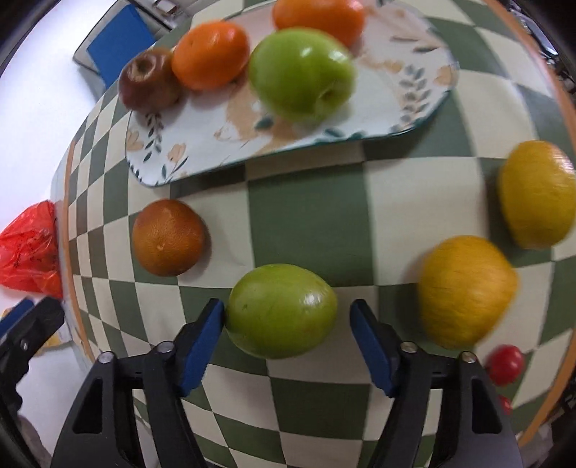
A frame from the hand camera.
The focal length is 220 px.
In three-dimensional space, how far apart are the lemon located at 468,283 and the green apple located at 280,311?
8.4 centimetres
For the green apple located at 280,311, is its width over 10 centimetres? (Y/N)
N
